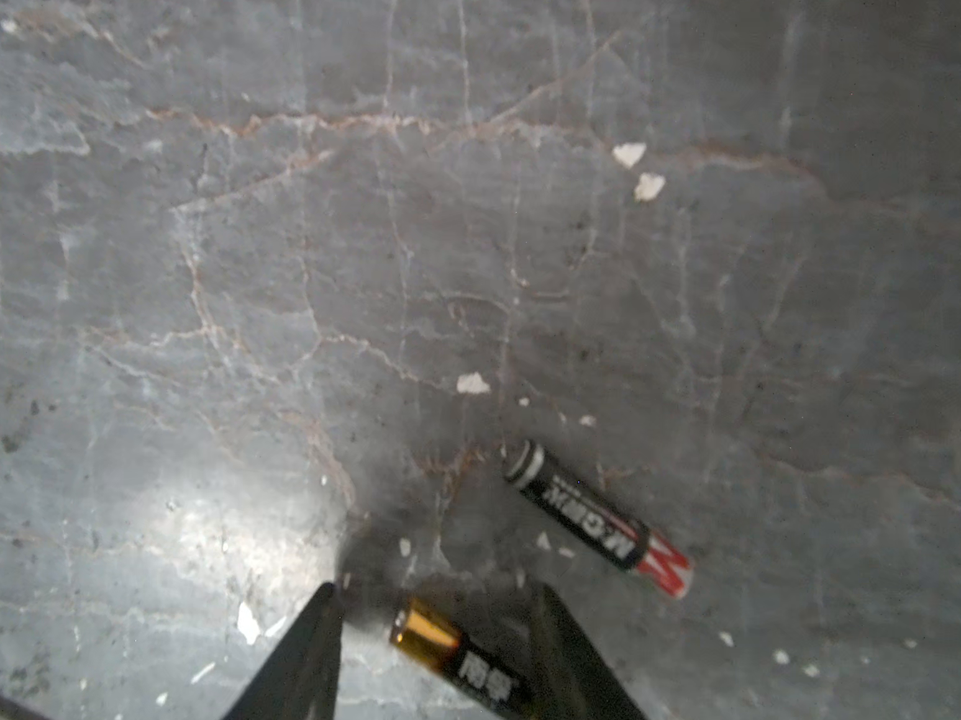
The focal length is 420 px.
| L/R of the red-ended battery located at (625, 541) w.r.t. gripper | right |
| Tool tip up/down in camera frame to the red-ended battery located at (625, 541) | up |
